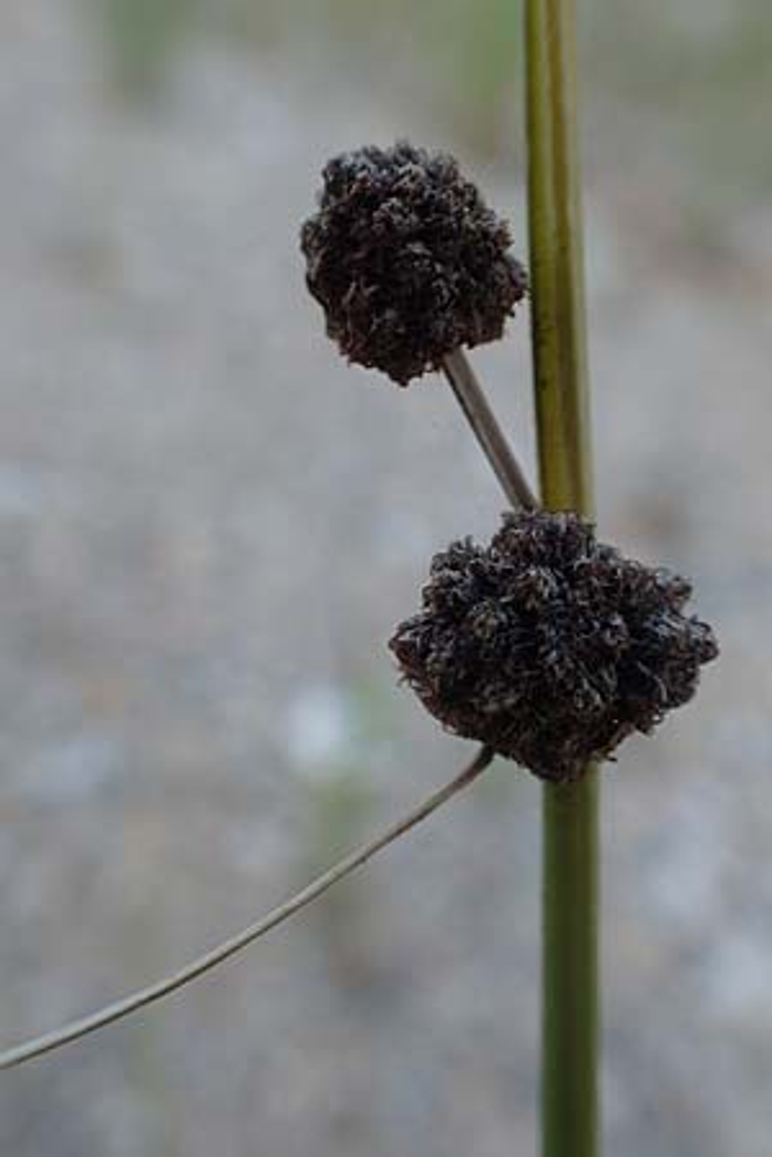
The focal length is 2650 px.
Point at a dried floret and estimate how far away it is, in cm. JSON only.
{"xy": [551, 644], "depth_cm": 8.7}
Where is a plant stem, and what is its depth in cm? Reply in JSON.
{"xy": [487, 428], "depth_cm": 9.3}
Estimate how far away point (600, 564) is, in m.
0.089
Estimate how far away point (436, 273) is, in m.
0.091
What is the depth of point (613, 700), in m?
0.088
